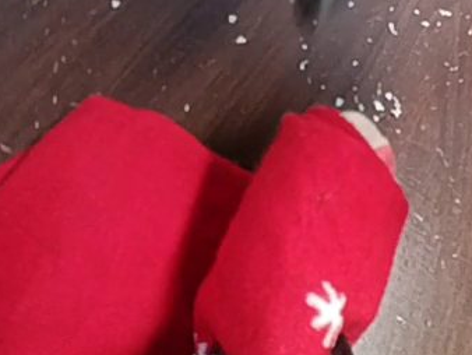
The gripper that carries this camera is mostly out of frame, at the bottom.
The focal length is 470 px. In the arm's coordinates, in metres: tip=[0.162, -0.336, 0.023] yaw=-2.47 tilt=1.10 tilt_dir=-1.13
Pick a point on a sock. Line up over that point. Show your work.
Sock: at (298, 276)
Going straight down, the gripper lands at: (280, 354)
Offset right in the picture: about -0.008 m (as if seen from straight overhead; perspective puts the point's pixel right of the landing spot)
Offset up in the picture: about 0.011 m
Picture right, in the arm's axes = (cos(yaw), sin(yaw)) = (cos(-2.47), sin(-2.47)) = (-0.783, -0.622)
Picture up, in the arm's axes = (-sin(yaw), cos(yaw)) = (0.622, -0.783)
Move = offset right * picture right + offset up * picture up = -0.008 * (-0.783, -0.622) + 0.011 * (0.622, -0.783) = (0.013, -0.004) m
New position = tip + move = (0.162, -0.336) + (0.013, -0.004) = (0.175, -0.340) m
Distance to move = sqrt(0.013^2 + (-0.004)^2) = 0.014 m
Lined up before moving (within 0.02 m)? 0.014 < 0.02, so yes
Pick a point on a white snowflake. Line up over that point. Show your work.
White snowflake: at (328, 306)
Going straight down, the gripper lands at: (280, 354)
Offset right in the picture: about -0.001 m
Offset up in the picture: about 0.006 m
Picture right, in the arm's axes = (cos(yaw), sin(yaw)) = (cos(-2.47), sin(-2.47)) = (-0.783, -0.622)
Picture up, in the arm's axes = (-sin(yaw), cos(yaw)) = (0.622, -0.783)
Move = offset right * picture right + offset up * picture up = -0.001 * (-0.783, -0.622) + 0.006 * (0.622, -0.783) = (0.005, -0.004) m
New position = tip + move = (0.162, -0.336) + (0.005, -0.004) = (0.167, -0.340) m
Distance to move = sqrt(0.005^2 + (-0.004)^2) = 0.006 m
Lined up before moving (within 0.02 m)? 0.006 < 0.02, so yes
